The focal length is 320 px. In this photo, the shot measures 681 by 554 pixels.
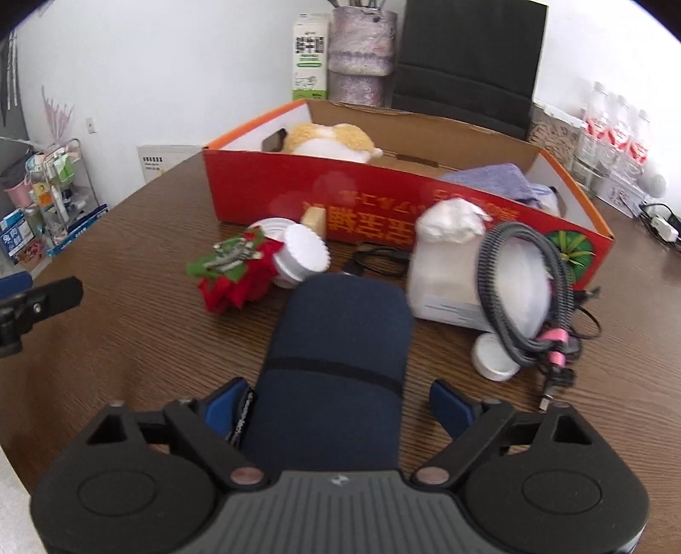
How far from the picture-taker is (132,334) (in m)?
0.18

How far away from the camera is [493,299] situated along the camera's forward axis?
151 mm

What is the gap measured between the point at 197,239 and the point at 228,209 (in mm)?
38

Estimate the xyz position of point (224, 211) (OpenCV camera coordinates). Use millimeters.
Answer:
(-101, -84, 255)

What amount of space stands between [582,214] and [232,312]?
299 millimetres

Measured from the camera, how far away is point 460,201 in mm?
173

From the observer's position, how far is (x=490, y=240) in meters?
0.16

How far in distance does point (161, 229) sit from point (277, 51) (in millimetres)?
642

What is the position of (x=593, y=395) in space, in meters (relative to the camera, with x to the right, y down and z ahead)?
(0.175, 0.061, 0.162)

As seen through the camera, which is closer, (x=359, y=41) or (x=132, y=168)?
(x=359, y=41)

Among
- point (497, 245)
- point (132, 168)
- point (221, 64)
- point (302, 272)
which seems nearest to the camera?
point (497, 245)

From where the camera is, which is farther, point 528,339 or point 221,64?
point 221,64

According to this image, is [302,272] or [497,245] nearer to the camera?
[497,245]

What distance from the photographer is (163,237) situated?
254 mm

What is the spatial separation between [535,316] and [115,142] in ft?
4.99

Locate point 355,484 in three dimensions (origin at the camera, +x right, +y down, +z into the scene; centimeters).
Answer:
(0.3, 3.3, 5.3)

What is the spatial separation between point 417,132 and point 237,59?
626 millimetres

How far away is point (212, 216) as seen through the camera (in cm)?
27.6

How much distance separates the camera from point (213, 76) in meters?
0.67

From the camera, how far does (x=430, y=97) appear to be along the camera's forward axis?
47.1 cm

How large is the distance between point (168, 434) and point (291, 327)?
88mm

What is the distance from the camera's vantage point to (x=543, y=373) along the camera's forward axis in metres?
0.16

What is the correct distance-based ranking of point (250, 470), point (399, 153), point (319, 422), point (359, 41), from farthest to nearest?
point (359, 41) → point (399, 153) → point (319, 422) → point (250, 470)
